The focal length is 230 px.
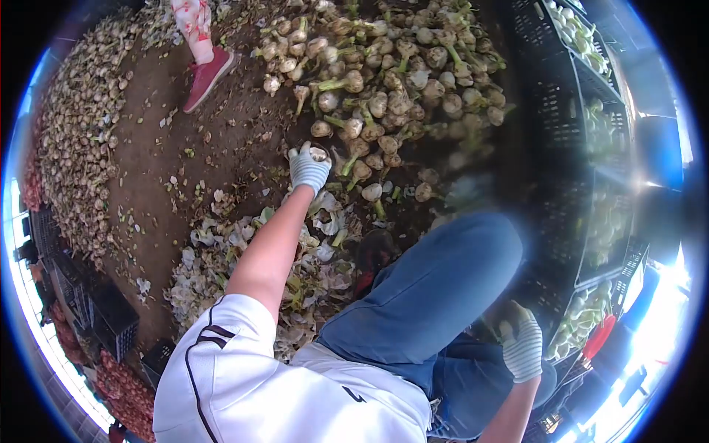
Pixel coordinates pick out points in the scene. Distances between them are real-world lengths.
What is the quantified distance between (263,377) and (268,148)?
607mm

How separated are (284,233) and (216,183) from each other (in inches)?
17.09

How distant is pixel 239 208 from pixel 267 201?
0.098 m

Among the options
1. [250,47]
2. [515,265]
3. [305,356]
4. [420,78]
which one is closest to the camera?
[515,265]

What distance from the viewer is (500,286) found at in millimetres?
306

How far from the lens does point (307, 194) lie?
1.505 ft

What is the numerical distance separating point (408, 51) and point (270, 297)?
23.96 inches

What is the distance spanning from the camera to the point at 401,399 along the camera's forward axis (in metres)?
0.273

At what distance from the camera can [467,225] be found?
32.1 cm

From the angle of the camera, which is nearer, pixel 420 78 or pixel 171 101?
pixel 420 78

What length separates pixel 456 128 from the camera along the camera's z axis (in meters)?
0.551

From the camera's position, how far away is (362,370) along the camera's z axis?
31.8cm

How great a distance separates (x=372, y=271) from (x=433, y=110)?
0.483 metres

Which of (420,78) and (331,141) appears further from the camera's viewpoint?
(331,141)

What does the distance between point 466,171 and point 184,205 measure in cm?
92.7

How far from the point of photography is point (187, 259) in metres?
0.642

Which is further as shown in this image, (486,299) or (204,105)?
(204,105)

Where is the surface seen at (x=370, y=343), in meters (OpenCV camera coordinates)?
(0.029, 0.204, 0.335)

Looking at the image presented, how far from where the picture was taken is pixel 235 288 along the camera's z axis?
0.273 meters

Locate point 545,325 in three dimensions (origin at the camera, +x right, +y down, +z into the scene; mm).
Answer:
(544, 301, 415)

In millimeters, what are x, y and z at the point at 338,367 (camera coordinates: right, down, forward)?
(-24, 247, 320)

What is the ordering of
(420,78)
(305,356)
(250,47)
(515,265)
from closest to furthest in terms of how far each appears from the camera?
(515,265) → (305,356) → (420,78) → (250,47)

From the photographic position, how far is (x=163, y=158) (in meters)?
0.613
